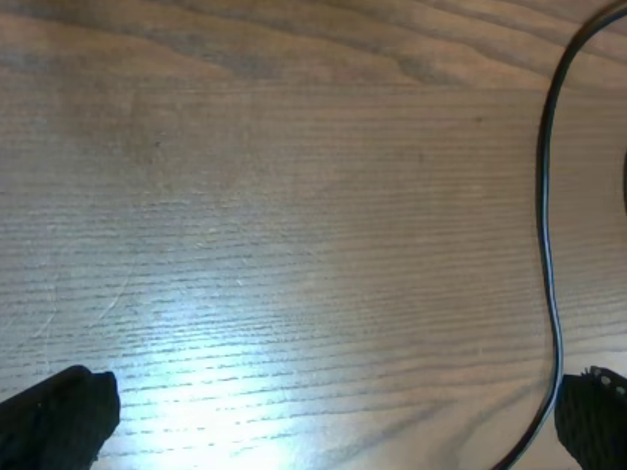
Can you tell how far pixel column 145, row 83 is from the camera?
About 19.9 cm.
Camera-to-pixel column 74, row 46 range?
About 18.8 cm.
Find which of pixel column 574, row 321 and pixel column 204, row 15 lies farther from the camera.
Pixel column 574, row 321.
Based on this photo, what's the distance between pixel column 145, row 83 and pixel column 74, row 46?
About 2.8 cm.
How far is pixel column 156, row 165 from where the picture was taken?
About 20.8 cm.
How far from the camera would you say pixel column 98, row 257 is?
About 20.9 cm.
